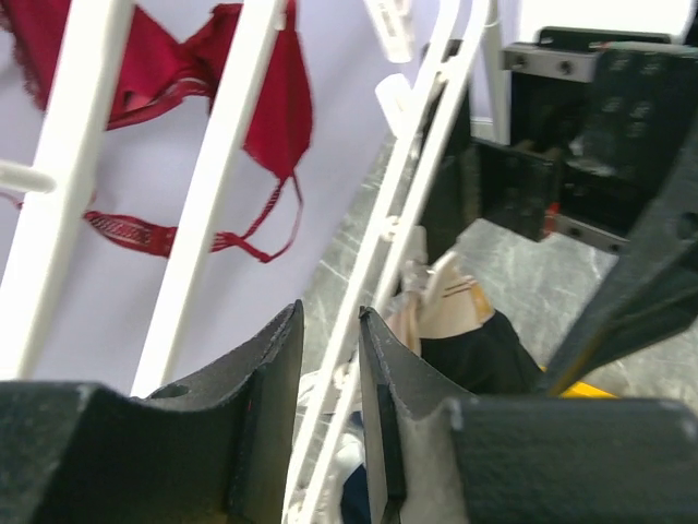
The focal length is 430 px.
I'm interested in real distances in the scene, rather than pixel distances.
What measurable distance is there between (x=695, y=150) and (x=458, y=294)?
0.378 feet

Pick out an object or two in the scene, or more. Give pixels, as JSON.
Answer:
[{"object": "red garment", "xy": [262, 98]}, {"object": "hanger bar", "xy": [365, 253]}]

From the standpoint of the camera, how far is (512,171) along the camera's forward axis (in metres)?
0.208

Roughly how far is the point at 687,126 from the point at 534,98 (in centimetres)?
6.4

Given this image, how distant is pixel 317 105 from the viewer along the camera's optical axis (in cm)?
63.0

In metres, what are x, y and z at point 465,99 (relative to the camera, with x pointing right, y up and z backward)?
(0.053, 0.074, -0.191)

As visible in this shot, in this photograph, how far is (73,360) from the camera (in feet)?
1.458

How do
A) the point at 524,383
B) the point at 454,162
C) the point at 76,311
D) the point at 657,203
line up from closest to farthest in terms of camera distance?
the point at 657,203 → the point at 454,162 → the point at 524,383 → the point at 76,311

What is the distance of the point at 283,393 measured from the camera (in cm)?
10.9

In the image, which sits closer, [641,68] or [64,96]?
[641,68]

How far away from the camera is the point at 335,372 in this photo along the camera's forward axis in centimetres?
18.6

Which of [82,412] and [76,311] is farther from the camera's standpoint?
[76,311]

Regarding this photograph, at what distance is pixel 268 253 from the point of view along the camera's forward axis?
2.041 ft

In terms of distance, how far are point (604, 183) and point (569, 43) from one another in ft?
0.210

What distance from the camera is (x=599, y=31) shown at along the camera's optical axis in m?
0.158

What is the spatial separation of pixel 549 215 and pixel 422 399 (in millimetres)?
169

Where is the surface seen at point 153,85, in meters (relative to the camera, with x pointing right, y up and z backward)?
(-0.156, 0.144, -0.340)

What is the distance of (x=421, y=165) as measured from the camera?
0.583 feet
